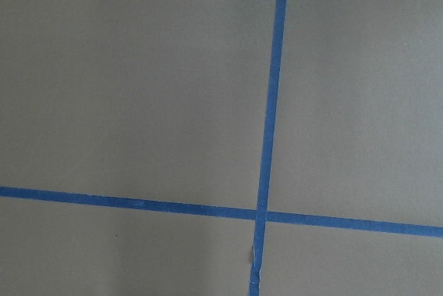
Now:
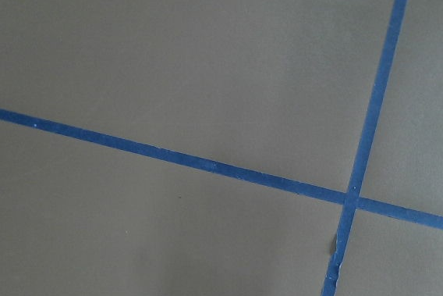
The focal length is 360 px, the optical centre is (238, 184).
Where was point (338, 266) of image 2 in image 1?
[258, 272]
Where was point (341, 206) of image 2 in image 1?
[254, 221]
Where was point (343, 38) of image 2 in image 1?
[235, 79]
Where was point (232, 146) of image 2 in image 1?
[155, 184]
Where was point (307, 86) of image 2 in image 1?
[211, 124]
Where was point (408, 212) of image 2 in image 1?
[307, 217]
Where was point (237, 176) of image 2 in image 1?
[163, 210]
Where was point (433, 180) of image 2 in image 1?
[323, 188]
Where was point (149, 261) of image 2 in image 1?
[97, 295]
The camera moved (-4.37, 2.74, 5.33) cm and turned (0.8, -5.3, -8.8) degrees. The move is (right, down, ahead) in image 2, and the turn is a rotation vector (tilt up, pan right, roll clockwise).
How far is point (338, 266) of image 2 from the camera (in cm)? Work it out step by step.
Same point in image 1: (258, 272)
Lens distortion: small
Without the rotation = (258, 272) rotated by (-0.8, 5.3, 8.8) degrees = (277, 283)
Disparity in x = 277 - 338 = -61 px
Pixels from centre = 277 - 238 = 39 px
Depth = (focal length * move right - pixels from centre * move ahead) / disparity = (360 * (-4.37) - 39 * 5.33) / (-61) = (-1573.2 - 207.87) / (-61) = -1781.07 / (-61) = 29.2 cm
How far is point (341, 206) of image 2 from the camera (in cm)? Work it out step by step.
Same point in image 1: (254, 221)
Lens distortion: small
Without the rotation = (254, 221) rotated by (-0.8, 5.3, 8.8) degrees = (281, 231)
Disparity in x = 281 - 341 = -60 px
Pixels from centre = 281 - 238 = 43 px
Depth = (focal length * move right - pixels from centre * move ahead) / disparity = (360 * (-4.37) - 43 * 5.33) / (-60) = (-1573.2 - 229.19) / (-60) = -1802.39 / (-60) = 30.0 cm
